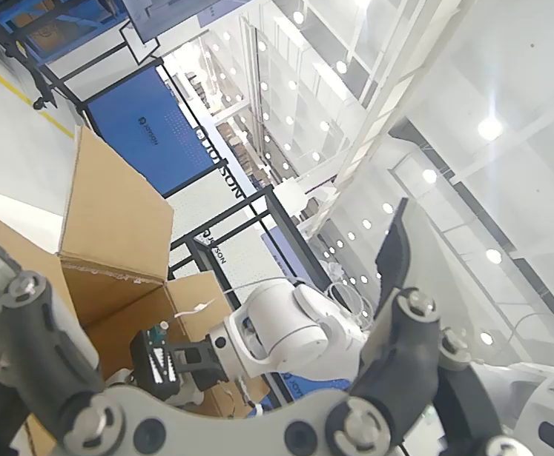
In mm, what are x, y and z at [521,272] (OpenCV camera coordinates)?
(3825, 678, 6076)

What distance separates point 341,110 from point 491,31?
2422 millimetres

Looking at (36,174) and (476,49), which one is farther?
(476,49)

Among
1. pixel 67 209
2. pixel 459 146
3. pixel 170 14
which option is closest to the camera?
pixel 67 209

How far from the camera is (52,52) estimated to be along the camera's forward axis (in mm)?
2704

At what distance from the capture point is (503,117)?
4.872 meters

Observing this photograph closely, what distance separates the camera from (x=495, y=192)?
5.717 m

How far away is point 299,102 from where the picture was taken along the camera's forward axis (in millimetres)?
6478

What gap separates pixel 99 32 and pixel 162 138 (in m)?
1.156

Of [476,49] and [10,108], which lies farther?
[476,49]

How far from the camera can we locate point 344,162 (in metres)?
6.593

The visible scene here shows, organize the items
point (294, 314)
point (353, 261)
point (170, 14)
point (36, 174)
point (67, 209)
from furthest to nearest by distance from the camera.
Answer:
point (353, 261), point (170, 14), point (36, 174), point (294, 314), point (67, 209)

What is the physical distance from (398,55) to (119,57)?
364.1cm

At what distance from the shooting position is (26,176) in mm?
1910

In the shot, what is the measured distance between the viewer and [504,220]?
19.298ft

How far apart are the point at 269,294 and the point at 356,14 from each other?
5.414 m

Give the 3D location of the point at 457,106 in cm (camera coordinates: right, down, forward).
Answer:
(261.8, -176.5, 528.6)

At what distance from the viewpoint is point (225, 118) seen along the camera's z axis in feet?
19.660

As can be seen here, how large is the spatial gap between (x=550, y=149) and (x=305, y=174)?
11.353 feet

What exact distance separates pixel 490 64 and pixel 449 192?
2263 mm

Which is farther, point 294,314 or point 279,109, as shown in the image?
point 279,109

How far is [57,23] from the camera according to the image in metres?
2.504

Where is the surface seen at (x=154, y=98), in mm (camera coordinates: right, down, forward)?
(-1323, -1404, 3612)
